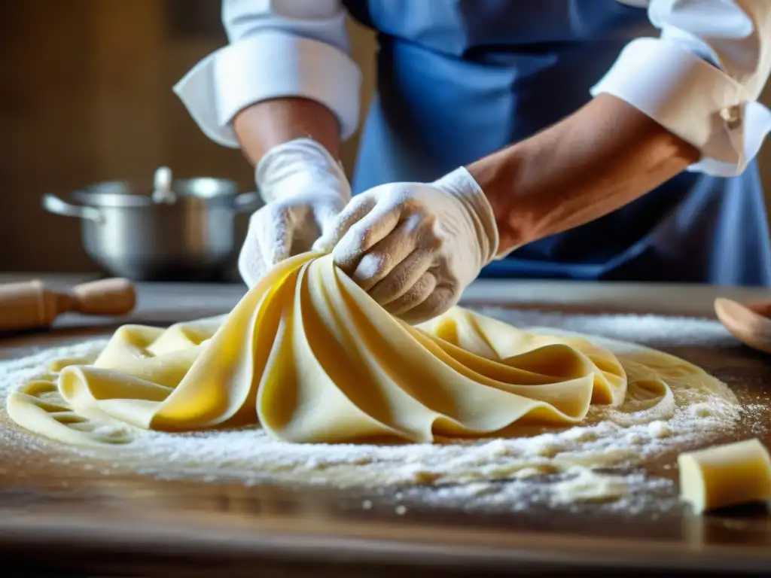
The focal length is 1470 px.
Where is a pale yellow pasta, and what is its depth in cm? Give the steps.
Position in the image: (332, 369)
Endpoints: (8, 402), (693, 369)
Apparent size = sqrt((693 - 8)^2 + (402 - 369)^2) = 686 px
True size ≈ 48.3 cm
Depth = focal length * true size / apparent size = 1470 * 48.3 / 686 = 103.5 cm
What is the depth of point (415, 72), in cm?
147.7
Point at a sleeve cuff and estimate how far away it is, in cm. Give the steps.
Position in the image: (269, 81)
Endpoints: (175, 90), (360, 73)
Apparent size = sqrt((360 - 175)^2 + (90 - 73)^2) = 186 px
True size ≈ 17.8 cm
Depth = focal length * true size / apparent size = 1470 * 17.8 / 186 = 140.7 cm
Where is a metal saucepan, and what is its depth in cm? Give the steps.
Position in the image: (158, 226)
Endpoints: (44, 207), (258, 207)
Apparent size = 258 - 44 = 214 px
True size ≈ 23.9 cm
Depth = focal length * true size / apparent size = 1470 * 23.9 / 214 = 164.2 cm
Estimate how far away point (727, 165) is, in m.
1.246
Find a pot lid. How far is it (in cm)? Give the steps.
Position in the image: (156, 190)
Endpoints: (72, 195), (237, 186)
Apparent size = sqrt((237 - 72)^2 + (195 - 186)^2) = 165 px
True size ≈ 20.2 cm
Depth = focal length * true size / apparent size = 1470 * 20.2 / 165 = 180.0 cm
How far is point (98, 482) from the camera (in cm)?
91.9
